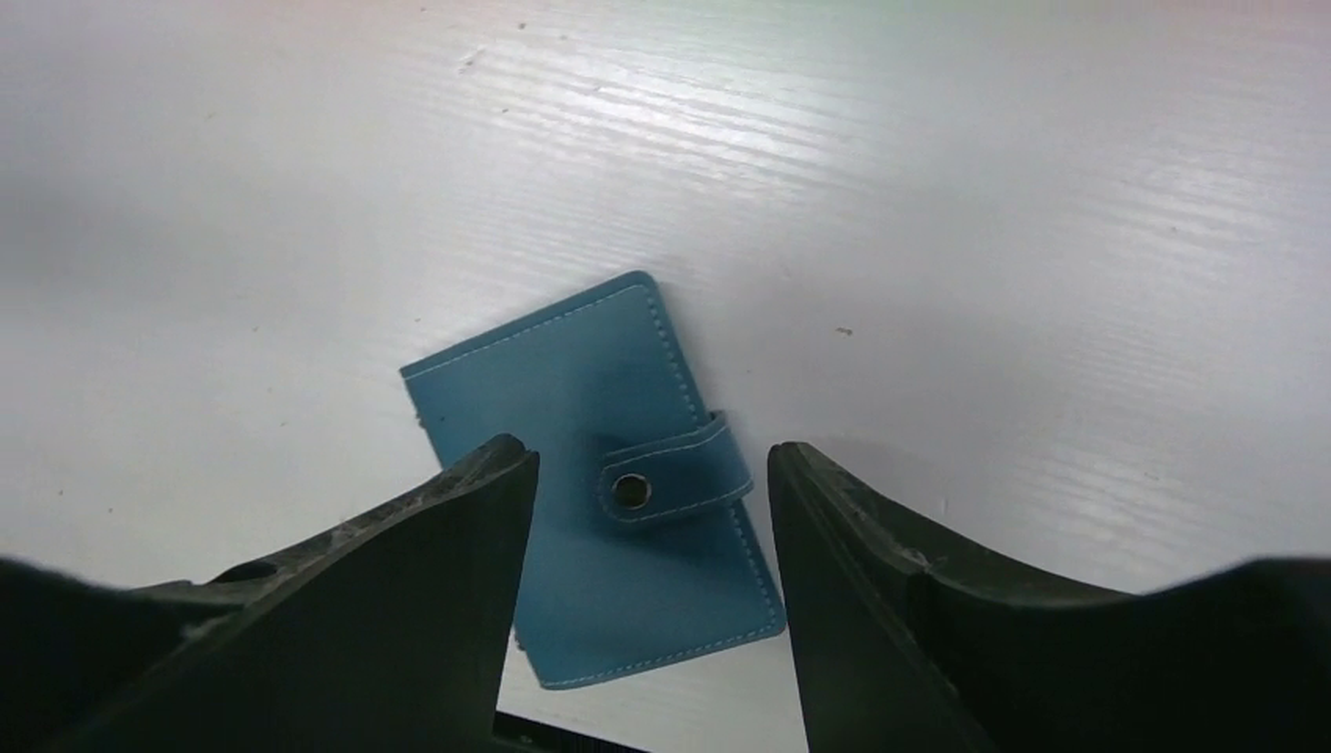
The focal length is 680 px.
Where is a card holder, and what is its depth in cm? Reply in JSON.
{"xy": [649, 592], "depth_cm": 19.0}
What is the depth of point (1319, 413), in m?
0.171
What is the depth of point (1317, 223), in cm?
16.4
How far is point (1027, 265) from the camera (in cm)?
17.4
